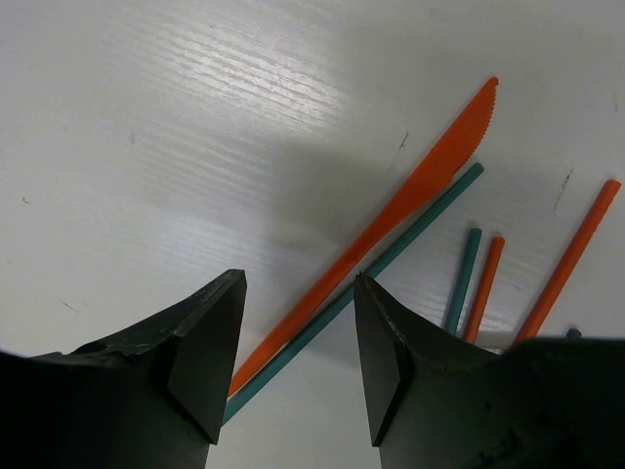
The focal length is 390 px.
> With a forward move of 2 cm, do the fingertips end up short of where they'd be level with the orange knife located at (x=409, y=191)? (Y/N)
Y
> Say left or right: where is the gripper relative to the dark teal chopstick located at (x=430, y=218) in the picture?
left
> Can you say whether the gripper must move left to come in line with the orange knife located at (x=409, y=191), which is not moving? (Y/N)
N
